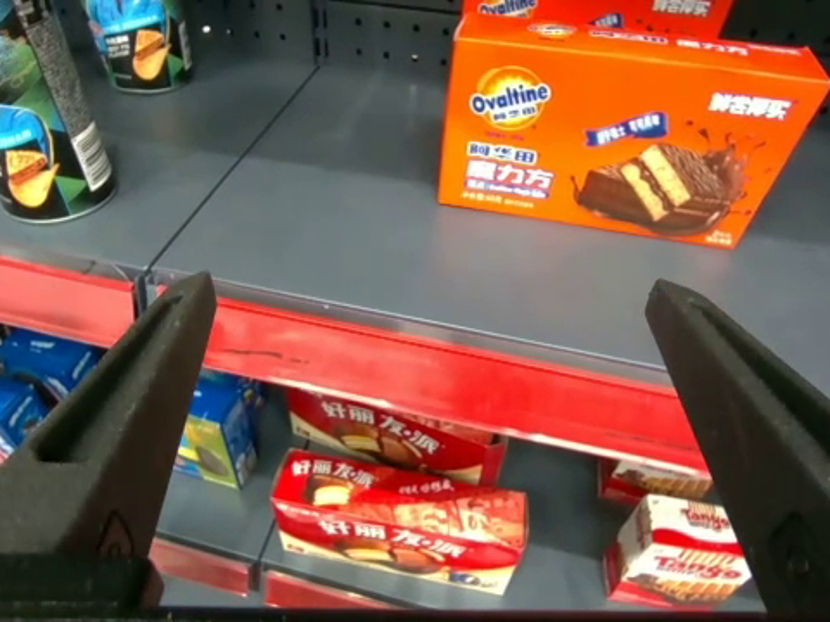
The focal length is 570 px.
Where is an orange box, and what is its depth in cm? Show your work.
Location: (623, 130)
Opposite edges: (447, 115), (791, 151)
Size in the image = √((791 − 447)² + (151 − 115)²) = 346 px
Actual size ≈ 17.5 cm
Distance = focal length × actual size / size in the image = 570 × 17.5 / 346 = 28.8 cm
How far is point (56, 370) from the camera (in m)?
0.582
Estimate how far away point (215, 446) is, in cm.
57.9
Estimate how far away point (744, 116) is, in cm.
27.8
